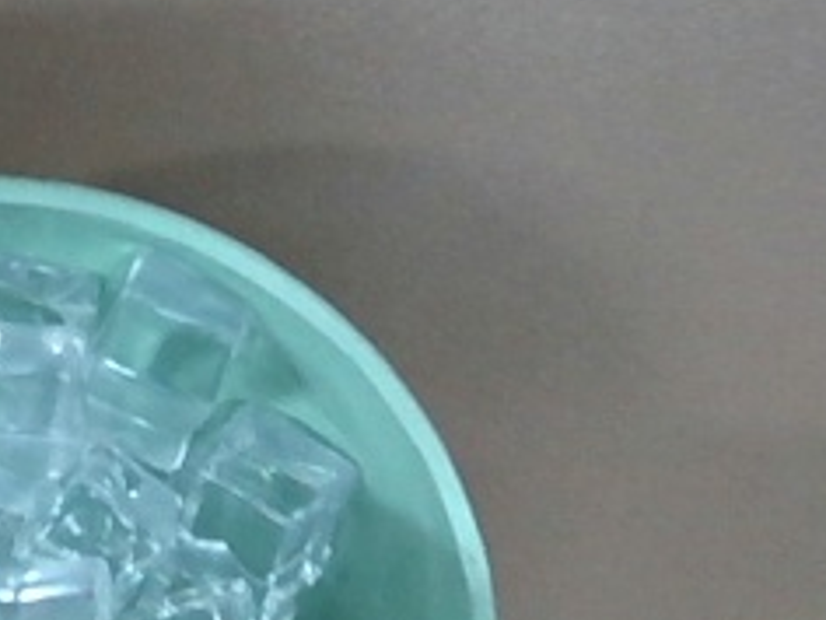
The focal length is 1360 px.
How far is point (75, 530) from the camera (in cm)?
20.3
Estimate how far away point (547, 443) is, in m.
0.229
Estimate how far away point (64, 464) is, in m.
0.201
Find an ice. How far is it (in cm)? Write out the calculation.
Pixel: (166, 345)
Edges: (101, 329), (219, 391)
Size in the image = sqrt((219 - 101)^2 + (391 - 329)^2) = 133 px
Physical size ≈ 2.0 cm
Depth = focal length * physical size / size in the image = 1360 * 2.0 / 133 = 20.5 cm
